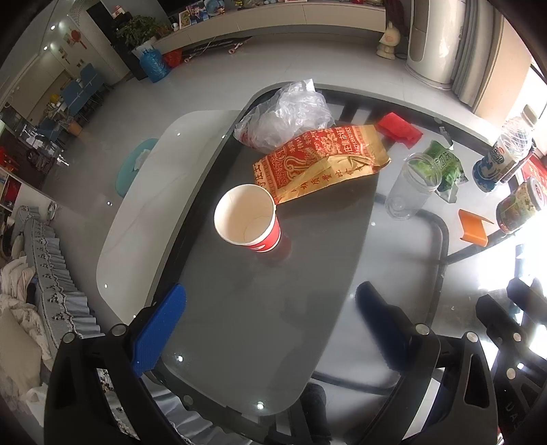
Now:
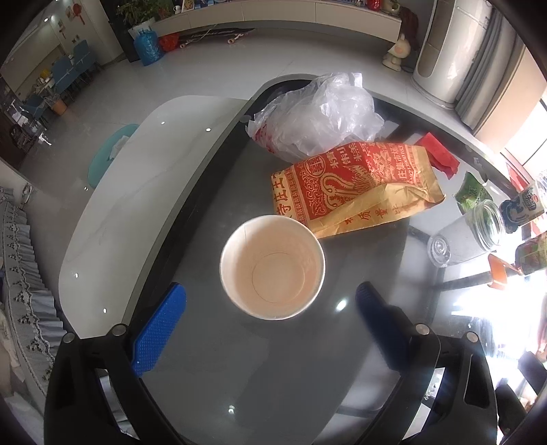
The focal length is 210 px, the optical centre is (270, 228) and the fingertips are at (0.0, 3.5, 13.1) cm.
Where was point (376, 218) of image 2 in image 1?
[323, 182]
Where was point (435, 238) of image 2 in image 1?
[391, 197]
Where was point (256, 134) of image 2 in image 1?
[241, 138]
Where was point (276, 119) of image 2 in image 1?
[253, 125]
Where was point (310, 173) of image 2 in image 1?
[277, 158]
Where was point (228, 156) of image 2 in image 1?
[228, 156]
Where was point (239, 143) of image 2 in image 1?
[237, 145]
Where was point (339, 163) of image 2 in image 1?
[295, 148]
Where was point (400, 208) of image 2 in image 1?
[343, 172]
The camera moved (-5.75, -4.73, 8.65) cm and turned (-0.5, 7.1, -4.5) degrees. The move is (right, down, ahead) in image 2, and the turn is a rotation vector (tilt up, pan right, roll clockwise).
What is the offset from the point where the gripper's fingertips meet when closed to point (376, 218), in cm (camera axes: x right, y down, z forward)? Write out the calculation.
Match in image 1: (323, 182)
Lens distortion: too large to triangulate
Estimated depth ≈ 17.6 cm
Right of the camera ≈ 9.8 cm
Down from the camera ≈ -0.9 cm
From the fingertips = (right, down, depth) - fingertips = (9.8, -0.9, 17.6) - (0.0, 3.5, 13.1) = (9.8, -4.4, 4.5) cm
If I closed now, would that point be between the fingertips? no
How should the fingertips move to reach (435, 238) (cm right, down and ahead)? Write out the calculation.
Match in image 1: (391, 197)
Lens distortion: too large to triangulate
Estimated depth ≈ 19.9 cm
Right of the camera ≈ 20.3 cm
Down from the camera ≈ 1.2 cm
From the fingertips = (right, down, depth) - fingertips = (20.3, 1.2, 19.9) - (0.0, 3.5, 13.1) = (20.3, -2.3, 6.8) cm
If I closed now, would that point be between the fingertips? no
